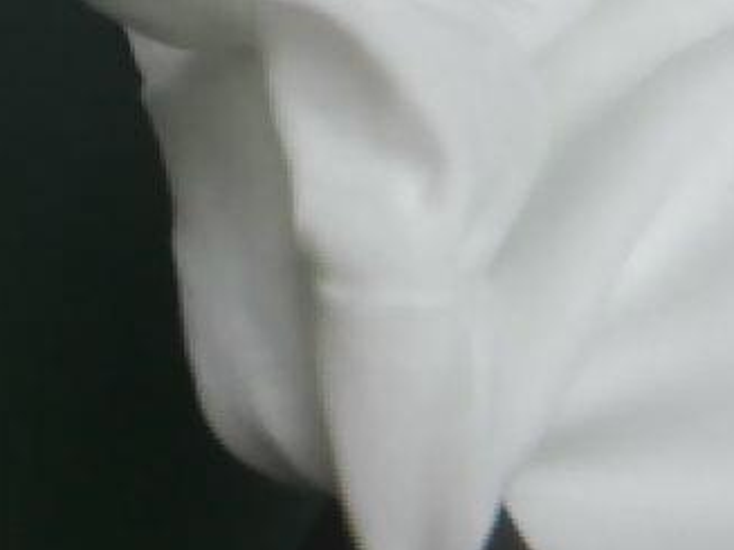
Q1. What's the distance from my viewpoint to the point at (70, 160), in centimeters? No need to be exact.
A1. It's roughly 21 centimeters from the lens.

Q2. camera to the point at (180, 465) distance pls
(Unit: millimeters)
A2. 215 millimeters or so.

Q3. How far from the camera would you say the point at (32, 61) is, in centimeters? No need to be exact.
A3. Maybe 21 centimeters.

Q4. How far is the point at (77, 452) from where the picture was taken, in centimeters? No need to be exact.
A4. The camera is 21 centimeters from the point at (77, 452).

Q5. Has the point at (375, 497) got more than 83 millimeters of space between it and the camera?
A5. Yes

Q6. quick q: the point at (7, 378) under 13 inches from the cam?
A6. Yes

